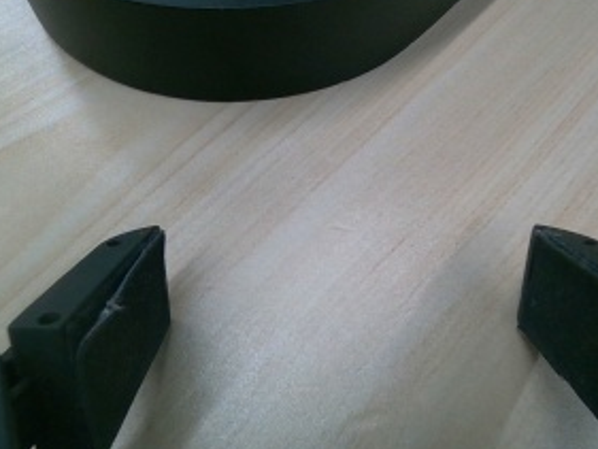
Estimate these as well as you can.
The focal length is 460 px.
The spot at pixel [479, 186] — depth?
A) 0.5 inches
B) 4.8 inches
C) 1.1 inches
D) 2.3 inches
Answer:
B) 4.8 inches
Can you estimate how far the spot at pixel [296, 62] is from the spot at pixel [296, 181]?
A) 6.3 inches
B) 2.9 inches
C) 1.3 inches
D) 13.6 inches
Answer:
C) 1.3 inches
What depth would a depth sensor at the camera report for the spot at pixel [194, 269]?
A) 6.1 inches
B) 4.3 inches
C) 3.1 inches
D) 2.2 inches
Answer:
B) 4.3 inches
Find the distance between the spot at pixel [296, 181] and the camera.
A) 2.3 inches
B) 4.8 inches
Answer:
B) 4.8 inches
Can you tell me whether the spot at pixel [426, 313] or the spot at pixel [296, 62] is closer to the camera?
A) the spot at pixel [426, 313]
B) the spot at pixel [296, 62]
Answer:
A) the spot at pixel [426, 313]
